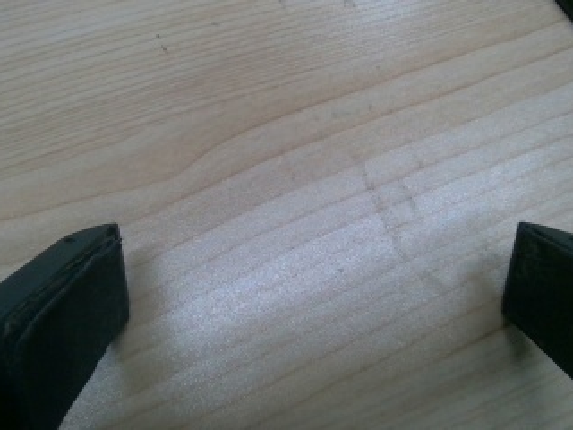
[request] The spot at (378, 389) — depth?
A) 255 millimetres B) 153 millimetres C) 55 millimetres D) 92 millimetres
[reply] D) 92 millimetres
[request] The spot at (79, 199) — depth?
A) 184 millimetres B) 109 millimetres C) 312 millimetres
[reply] B) 109 millimetres
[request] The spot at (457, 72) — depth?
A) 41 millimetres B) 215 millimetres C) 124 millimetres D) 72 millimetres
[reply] C) 124 millimetres
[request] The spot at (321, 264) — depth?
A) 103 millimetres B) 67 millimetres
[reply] A) 103 millimetres
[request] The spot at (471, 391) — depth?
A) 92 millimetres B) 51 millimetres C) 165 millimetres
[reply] A) 92 millimetres
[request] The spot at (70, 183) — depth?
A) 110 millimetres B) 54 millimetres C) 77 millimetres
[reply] A) 110 millimetres
